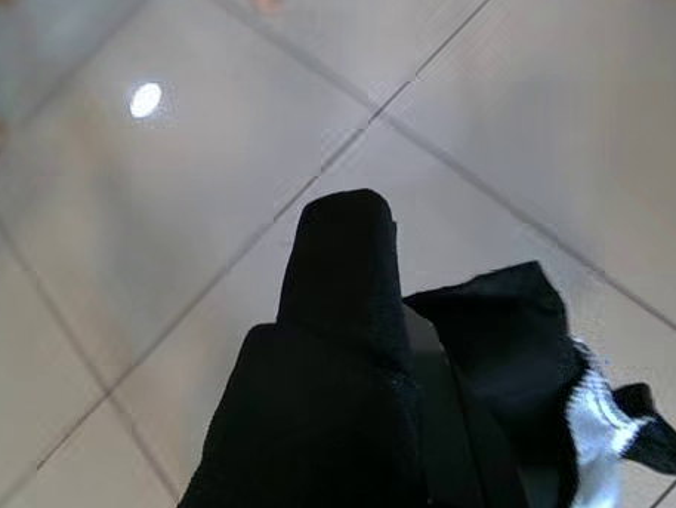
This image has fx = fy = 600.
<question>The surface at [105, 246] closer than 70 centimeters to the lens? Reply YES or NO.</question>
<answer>NO</answer>
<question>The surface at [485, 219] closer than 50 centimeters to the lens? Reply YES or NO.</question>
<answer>NO</answer>
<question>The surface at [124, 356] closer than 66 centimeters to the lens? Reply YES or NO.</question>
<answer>NO</answer>
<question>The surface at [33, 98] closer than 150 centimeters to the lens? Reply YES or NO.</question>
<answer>YES</answer>
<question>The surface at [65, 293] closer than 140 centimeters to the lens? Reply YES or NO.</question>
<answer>YES</answer>
